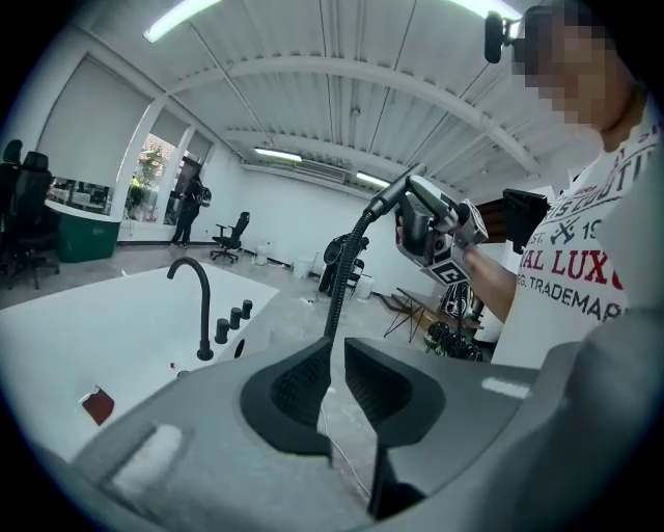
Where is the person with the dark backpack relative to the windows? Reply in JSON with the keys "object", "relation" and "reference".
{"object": "person with the dark backpack", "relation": "next to", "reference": "windows"}
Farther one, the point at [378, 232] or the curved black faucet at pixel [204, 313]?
The point at [378, 232]
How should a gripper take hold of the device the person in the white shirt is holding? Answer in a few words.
Wait for them to offer it, then grip gently
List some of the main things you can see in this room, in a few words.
White tub, black faucet, office chairs, people, windows, ceiling lights
